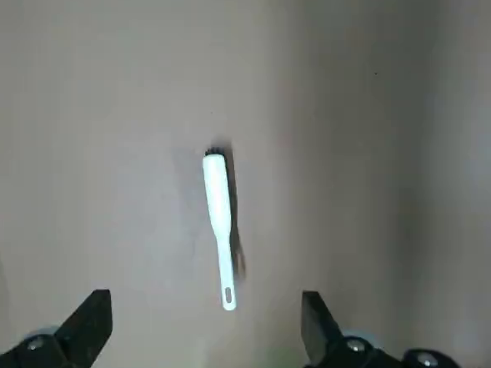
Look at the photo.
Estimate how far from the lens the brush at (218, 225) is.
Maybe 0.576 m.
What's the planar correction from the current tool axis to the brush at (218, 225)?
The gripper should go 0.011 m left and 0.063 m down.
